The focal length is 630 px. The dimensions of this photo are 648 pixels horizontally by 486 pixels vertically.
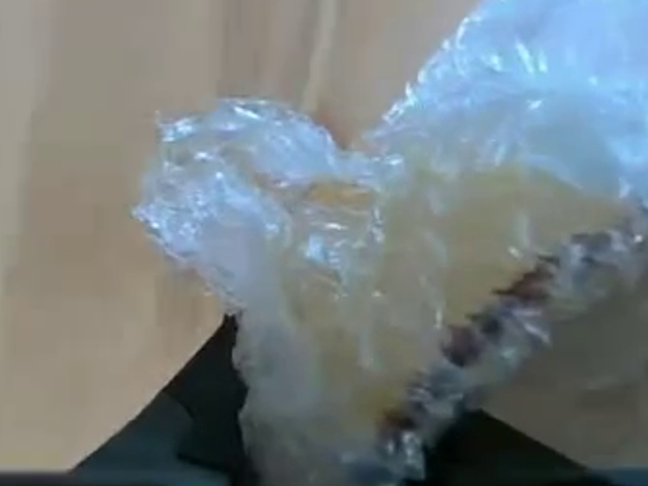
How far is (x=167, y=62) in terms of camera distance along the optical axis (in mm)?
190

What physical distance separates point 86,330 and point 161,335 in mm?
24

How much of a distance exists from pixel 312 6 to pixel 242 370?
5.86 inches

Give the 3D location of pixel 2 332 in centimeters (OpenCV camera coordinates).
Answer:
(-10.2, 2.8, 18.8)

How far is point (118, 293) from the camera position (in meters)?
0.195

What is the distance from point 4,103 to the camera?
7.09 inches

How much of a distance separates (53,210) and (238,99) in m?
0.068

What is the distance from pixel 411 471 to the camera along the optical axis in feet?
0.212

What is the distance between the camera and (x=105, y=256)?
19.2 cm

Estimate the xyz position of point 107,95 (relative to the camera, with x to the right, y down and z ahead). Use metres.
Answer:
(-0.067, -0.045, 0.187)

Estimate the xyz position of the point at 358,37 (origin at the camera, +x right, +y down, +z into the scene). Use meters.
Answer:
(0.010, -0.065, 0.202)

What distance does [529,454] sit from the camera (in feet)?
0.210

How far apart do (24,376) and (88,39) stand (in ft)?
0.355

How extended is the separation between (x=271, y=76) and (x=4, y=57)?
82mm

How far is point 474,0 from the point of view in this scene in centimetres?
20.9

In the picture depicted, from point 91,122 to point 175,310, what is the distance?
65 millimetres

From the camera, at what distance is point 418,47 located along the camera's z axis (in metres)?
0.207

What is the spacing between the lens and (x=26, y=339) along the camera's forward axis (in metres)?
0.190

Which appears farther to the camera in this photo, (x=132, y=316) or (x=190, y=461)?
(x=132, y=316)
